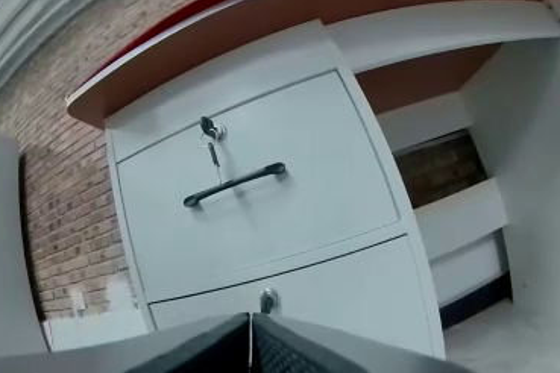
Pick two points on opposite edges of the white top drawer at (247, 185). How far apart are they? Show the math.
Physical size ≈ 17.6 cm
Opposite edges: (221, 112), (274, 261)
Size in the image = √((274 − 221)² + (261 − 112)²) = 158 px
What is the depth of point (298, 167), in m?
0.23
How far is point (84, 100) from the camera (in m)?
0.25
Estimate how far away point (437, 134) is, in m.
0.56
